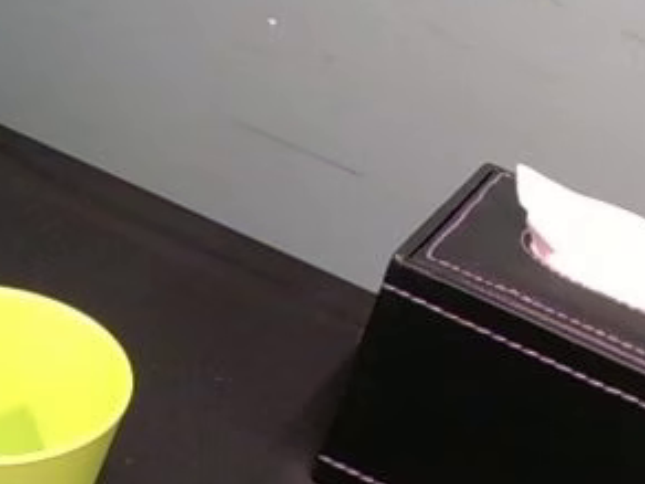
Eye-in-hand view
Query: Compare the surface at (367, 188) with the surface at (533, 213): which one is closer to the camera?
Result: The surface at (533, 213)
Query: what is distance of the surface at (69, 1) to the camera
Result: Approximately 77.0 centimetres
Query: Report the depth difference of the surface at (199, 244) with respect to the surface at (526, 259).
Result: Approximately 14.6 centimetres
